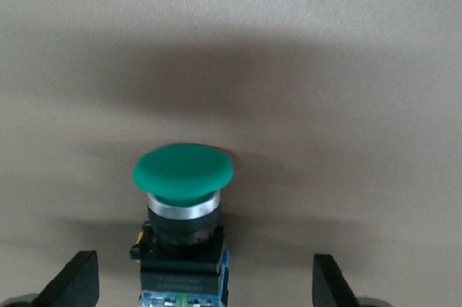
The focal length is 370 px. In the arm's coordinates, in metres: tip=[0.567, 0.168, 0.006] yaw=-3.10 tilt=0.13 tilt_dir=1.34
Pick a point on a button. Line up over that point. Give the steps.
Button: at (181, 232)
Spot straight below the gripper: (208, 262)
Gap right in the image ≈ -0.008 m
Gap up in the image ≈ 0.026 m
Image right, in the arm's axes = (cos(yaw), sin(yaw)) = (cos(-3.10), sin(-3.10)) = (-0.999, -0.042)
Image up, in the arm's axes = (-sin(yaw), cos(yaw)) = (0.042, -0.999)
Move = gap right × image right + gap up × image up = -0.008 × (-0.999, -0.042) + 0.026 × (0.042, -0.999) = (0.009, -0.026) m
Target = tip + move = (0.567, 0.168) + (0.009, -0.026) = (0.576, 0.142) m
Distance to move = √(0.009² + (-0.026)²) = 0.028 m
Lined up to begin with (within 0.02 m)? 0.028 ≥ 0.02, so no
